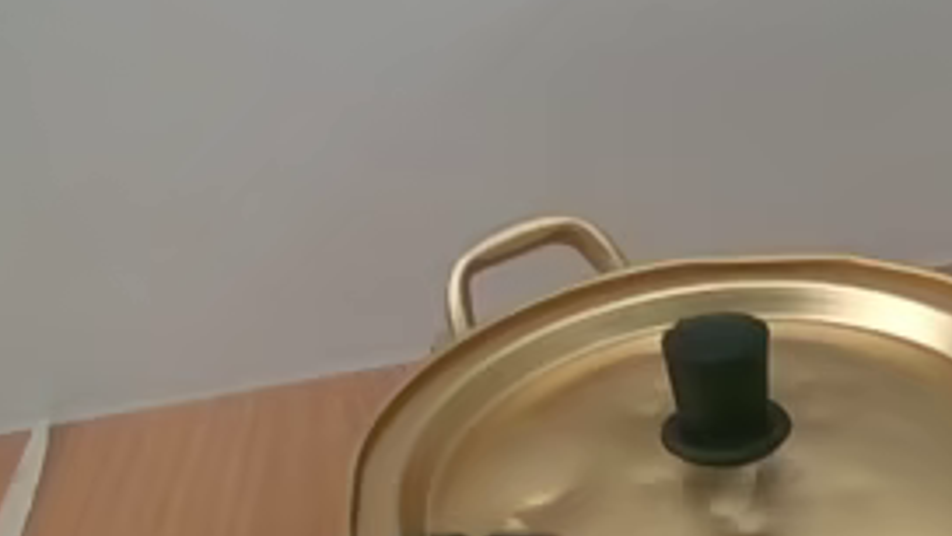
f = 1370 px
How wide should I open the fingers to get around the small black knob? [meters] Round it. 0.02 meters.
Estimate, in the real 3D scene, the distance from the lid seen at (x=880, y=432) to the small black knob seen at (x=722, y=390). [meters] Round it. 0.04 meters.
What's the biggest dimension of the small black knob? [meters] Round it. 0.03 meters.
